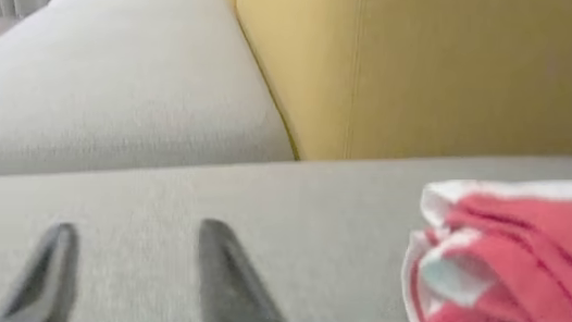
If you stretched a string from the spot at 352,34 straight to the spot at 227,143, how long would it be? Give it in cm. 16.8cm
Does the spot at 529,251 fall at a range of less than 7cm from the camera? no
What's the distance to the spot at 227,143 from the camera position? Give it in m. 0.606m
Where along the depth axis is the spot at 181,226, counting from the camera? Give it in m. 0.330m
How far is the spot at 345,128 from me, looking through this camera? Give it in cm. 58.4cm
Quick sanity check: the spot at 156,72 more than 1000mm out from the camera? no
